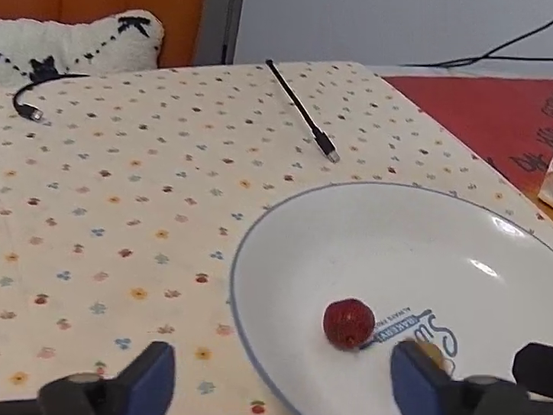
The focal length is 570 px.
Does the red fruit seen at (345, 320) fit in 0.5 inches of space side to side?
nope

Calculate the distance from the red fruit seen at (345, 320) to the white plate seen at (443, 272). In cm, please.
About 9 centimetres apart.

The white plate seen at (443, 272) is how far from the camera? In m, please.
Roughly 0.33 metres from the viewpoint.

